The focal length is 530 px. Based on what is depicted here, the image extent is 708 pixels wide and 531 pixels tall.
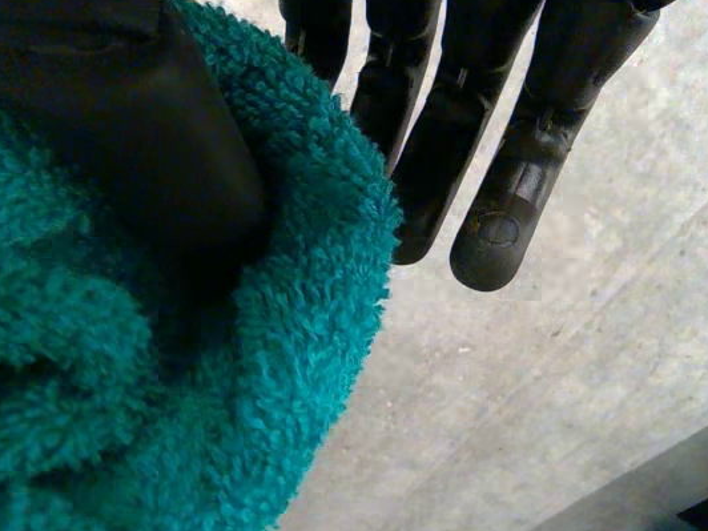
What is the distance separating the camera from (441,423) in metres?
0.778

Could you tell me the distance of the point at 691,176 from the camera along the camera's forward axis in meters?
0.656

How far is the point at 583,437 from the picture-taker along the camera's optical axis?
875 mm

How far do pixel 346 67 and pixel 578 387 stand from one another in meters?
0.596

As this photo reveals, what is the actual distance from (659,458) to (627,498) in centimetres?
11.0

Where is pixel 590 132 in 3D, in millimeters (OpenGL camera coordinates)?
(260, 147, -594)

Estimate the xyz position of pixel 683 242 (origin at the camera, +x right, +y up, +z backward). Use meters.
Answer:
(0.430, 0.029, -0.707)

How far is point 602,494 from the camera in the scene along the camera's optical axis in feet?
3.198

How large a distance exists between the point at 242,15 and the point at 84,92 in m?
0.445

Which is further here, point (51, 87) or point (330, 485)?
point (330, 485)

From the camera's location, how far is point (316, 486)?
0.782m

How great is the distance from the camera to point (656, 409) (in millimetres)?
880

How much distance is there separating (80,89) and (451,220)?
0.564 metres

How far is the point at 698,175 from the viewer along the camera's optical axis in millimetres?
657

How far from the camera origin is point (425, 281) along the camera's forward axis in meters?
0.643

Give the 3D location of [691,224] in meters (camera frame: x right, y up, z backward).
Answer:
(0.432, 0.053, -0.694)

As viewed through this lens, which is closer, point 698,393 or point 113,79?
point 113,79

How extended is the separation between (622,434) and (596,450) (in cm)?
4.9

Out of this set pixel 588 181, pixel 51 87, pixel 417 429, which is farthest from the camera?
pixel 417 429

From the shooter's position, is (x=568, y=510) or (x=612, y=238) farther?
(x=568, y=510)

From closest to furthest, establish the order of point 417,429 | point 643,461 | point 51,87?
point 51,87
point 417,429
point 643,461

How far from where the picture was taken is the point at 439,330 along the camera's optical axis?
0.686 m

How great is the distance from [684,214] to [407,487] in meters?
0.556
